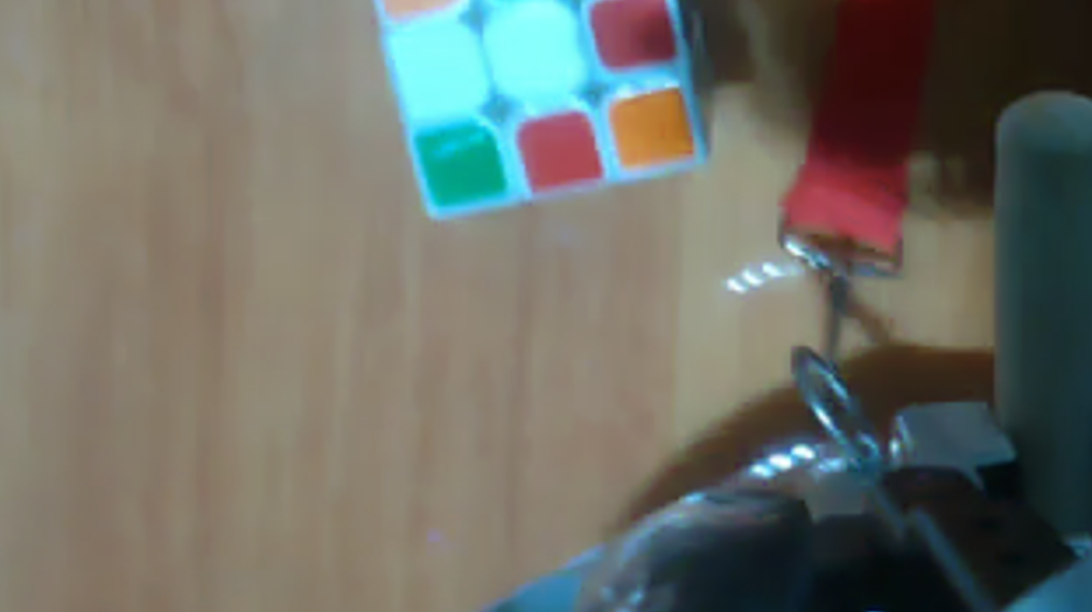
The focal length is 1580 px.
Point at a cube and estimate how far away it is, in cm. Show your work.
Pixel: (533, 22)
Edge pixels: (389, 72), (683, 10)
Size in the image = sqrt((683 - 389)^2 + (72 - 10)^2) = 300 px
True size ≈ 5.5 cm
Depth = focal length * true size / size in the image = 1580 * 5.5 / 300 = 29.0 cm
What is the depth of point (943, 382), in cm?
36.9
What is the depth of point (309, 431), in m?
0.37
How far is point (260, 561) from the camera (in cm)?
37.7
